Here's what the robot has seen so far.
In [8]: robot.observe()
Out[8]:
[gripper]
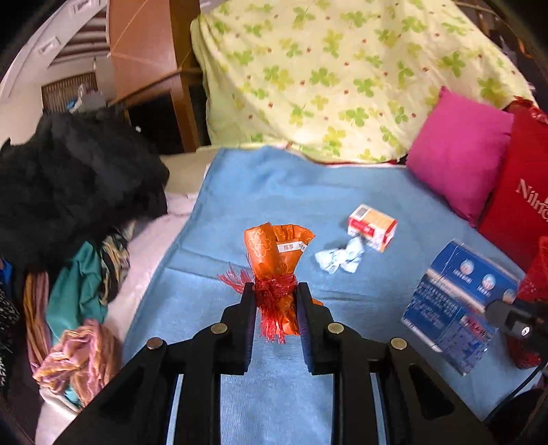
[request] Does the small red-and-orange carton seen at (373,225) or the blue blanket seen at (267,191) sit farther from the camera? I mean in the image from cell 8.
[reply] That would be the blue blanket.
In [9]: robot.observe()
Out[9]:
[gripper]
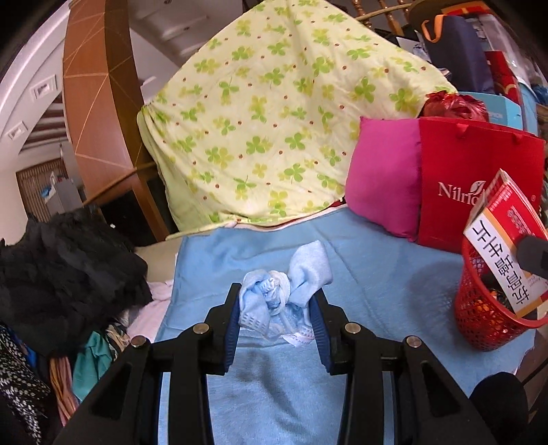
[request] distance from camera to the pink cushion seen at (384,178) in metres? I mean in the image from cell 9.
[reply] Somewhere near 0.529 m.
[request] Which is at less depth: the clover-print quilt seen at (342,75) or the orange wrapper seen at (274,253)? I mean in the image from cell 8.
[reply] That would be the orange wrapper.
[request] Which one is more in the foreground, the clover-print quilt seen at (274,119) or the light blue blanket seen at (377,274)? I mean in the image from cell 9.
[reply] That would be the light blue blanket.
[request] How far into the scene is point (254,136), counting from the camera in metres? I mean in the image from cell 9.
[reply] Its depth is about 0.971 m.
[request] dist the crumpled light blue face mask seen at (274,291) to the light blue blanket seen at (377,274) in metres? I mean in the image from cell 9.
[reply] About 0.421 m apart.
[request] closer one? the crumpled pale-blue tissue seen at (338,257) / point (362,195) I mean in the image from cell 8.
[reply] That would be the crumpled pale-blue tissue seen at (338,257).
